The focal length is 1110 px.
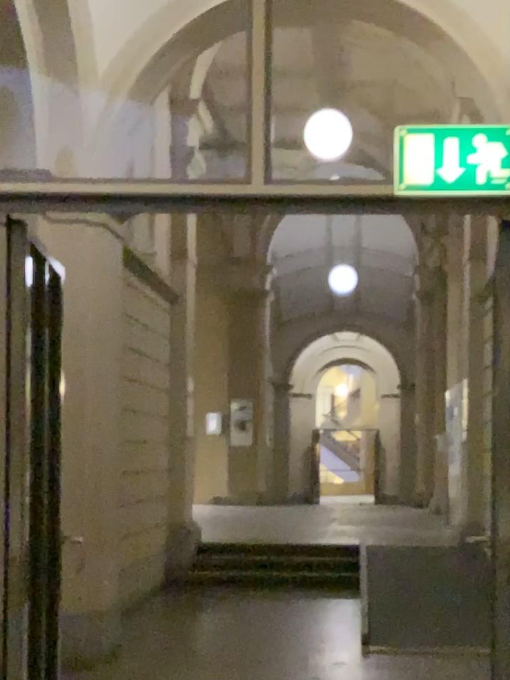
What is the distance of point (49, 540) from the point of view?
3967 mm

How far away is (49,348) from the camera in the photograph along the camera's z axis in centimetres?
400

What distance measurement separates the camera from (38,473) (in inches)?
155

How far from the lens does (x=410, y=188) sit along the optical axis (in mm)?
3350
